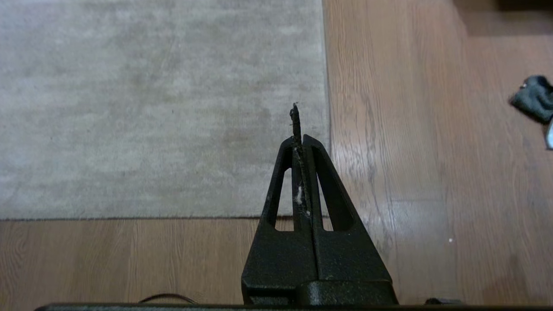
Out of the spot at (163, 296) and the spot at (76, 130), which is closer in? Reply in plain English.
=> Between the spot at (163, 296) and the spot at (76, 130), the one closer to the camera is the spot at (163, 296).
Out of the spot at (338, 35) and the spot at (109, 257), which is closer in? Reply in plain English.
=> Between the spot at (338, 35) and the spot at (109, 257), the one closer to the camera is the spot at (109, 257).
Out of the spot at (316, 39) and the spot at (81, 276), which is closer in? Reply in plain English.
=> Between the spot at (316, 39) and the spot at (81, 276), the one closer to the camera is the spot at (81, 276).
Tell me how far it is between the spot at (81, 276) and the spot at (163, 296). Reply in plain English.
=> As the crow flies, the spot at (81, 276) to the spot at (163, 296) is 21.0cm.
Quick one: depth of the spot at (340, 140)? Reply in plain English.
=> The spot at (340, 140) sits 73.5cm from the camera.
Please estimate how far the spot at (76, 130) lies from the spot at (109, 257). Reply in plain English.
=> The estimated distance from the spot at (109, 257) to the spot at (76, 130) is 34.9cm.
